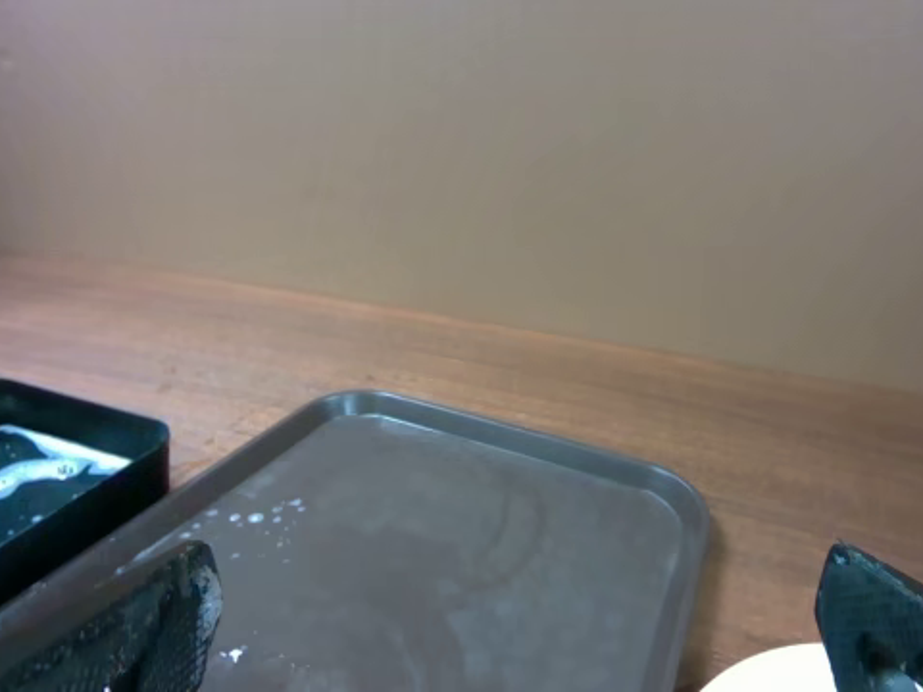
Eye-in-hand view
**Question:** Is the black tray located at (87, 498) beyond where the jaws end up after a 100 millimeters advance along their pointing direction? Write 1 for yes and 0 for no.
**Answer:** 1

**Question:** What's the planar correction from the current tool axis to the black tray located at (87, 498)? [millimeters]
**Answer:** 232 millimeters left, 141 millimeters down

